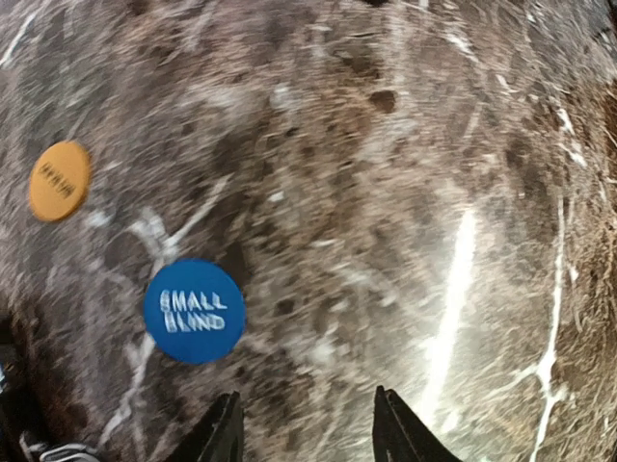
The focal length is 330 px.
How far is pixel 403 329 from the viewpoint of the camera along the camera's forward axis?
14.9cm

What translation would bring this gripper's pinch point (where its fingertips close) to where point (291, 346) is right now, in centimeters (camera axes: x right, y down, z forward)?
(-0.6, 0.0, 5.6)

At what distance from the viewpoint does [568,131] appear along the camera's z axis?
16.6 centimetres

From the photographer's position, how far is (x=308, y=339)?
0.15 meters

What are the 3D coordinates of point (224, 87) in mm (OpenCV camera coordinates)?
(-42, -81, 169)

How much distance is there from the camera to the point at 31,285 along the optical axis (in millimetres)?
152

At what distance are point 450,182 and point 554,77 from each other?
13.7cm

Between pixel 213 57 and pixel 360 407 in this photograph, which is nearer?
pixel 360 407

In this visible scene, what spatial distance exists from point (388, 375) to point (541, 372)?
97 mm

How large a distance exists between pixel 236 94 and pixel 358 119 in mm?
67

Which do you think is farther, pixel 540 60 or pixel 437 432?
pixel 540 60

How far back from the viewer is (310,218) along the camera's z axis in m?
0.16

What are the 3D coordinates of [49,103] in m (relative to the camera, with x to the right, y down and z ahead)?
(-0.173, -0.089, 0.171)

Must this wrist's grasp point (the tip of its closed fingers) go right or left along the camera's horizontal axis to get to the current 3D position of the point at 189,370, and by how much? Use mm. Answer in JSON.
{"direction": "left", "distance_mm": 57}

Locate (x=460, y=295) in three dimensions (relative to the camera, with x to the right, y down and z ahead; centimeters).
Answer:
(8.0, 3.2, 15.1)

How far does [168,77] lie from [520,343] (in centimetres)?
25.1

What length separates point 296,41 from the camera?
174 mm

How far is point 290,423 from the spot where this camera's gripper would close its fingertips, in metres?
0.06

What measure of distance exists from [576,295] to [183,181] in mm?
237

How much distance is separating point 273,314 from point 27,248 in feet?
0.52

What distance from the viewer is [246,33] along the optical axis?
0.574 ft

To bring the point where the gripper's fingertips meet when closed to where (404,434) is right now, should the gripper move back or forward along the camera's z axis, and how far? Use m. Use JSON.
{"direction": "back", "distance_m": 0.028}

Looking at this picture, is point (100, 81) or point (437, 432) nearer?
point (437, 432)

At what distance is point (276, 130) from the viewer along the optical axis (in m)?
0.17

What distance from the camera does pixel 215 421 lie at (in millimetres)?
73
